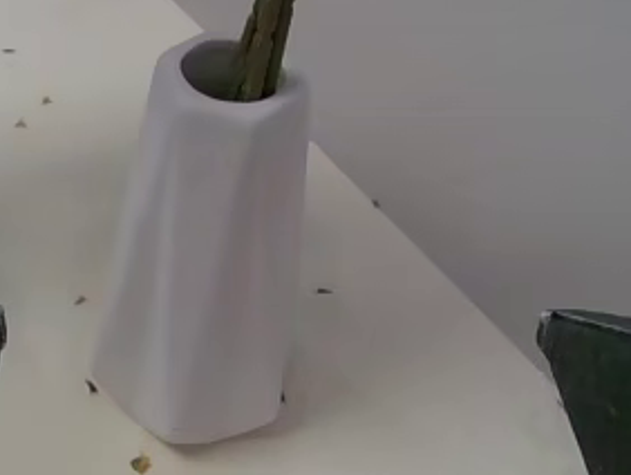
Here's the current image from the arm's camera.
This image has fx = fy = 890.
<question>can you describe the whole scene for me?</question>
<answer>a white faceted vase with some brownish-green stems in it stands on a pale surface, next to a plain greyish wall. small dark and brown bits, maybe dried plant debris, are scattered around it. dark gripper fingertips poke in at the left and right edges.</answer>
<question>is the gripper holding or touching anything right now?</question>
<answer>no, nothing</answer>
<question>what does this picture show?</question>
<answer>a white angular vase holding a few stems on a light surface sprinkled with little bits of debris, seen between the fingers of a gripper.</answer>
<question>Taking depth into account, what's the distance between pixel (435, 337) and the vase at (215, 247)?</question>
<answer>0.164 metres.</answer>
